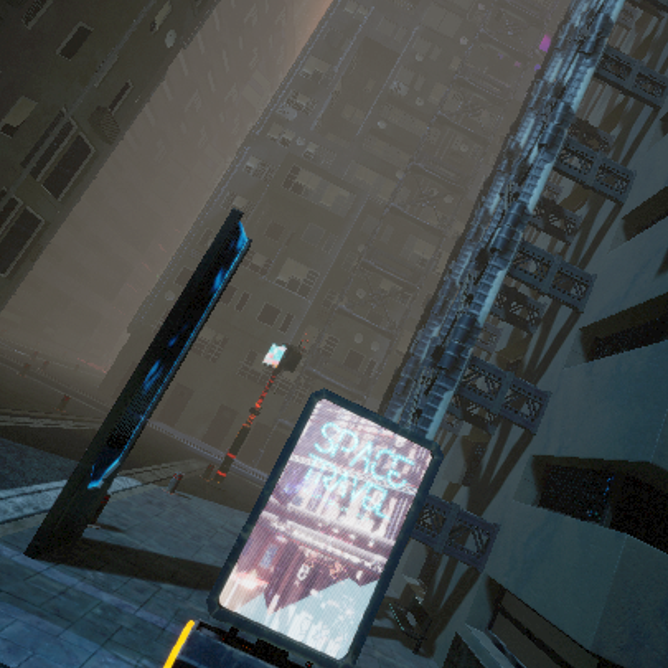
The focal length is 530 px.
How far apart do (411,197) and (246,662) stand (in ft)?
114

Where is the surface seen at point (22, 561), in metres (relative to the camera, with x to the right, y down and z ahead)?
(-3.82, 2.83, 7.05)

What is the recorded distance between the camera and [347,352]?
34708 millimetres

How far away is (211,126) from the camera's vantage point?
210ft

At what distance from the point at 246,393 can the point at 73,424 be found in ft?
51.0

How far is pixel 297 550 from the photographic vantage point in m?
15.0

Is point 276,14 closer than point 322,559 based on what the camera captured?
No

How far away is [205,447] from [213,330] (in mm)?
8302

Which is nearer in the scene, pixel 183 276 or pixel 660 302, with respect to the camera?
pixel 660 302

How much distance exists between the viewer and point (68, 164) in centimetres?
1871

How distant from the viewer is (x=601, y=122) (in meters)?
17.8

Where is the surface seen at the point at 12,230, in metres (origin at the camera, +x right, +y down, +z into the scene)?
(-9.96, -3.26, 17.84)

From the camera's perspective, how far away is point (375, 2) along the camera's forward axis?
131 feet

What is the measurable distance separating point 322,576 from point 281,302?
2208 centimetres

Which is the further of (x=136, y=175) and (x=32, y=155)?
(x=136, y=175)

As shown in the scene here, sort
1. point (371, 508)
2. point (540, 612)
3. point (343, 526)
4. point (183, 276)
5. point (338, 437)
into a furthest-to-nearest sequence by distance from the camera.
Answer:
point (183, 276) > point (338, 437) > point (343, 526) > point (371, 508) > point (540, 612)

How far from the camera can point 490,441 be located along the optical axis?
1341 centimetres

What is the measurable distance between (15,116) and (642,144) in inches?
694

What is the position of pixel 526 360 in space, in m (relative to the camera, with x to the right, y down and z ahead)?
(5.19, 0.71, 13.60)

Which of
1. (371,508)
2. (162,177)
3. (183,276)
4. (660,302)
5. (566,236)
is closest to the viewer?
(660,302)

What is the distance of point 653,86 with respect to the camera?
1274 centimetres

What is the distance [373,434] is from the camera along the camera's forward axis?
60.1 feet

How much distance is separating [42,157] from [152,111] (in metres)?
36.5
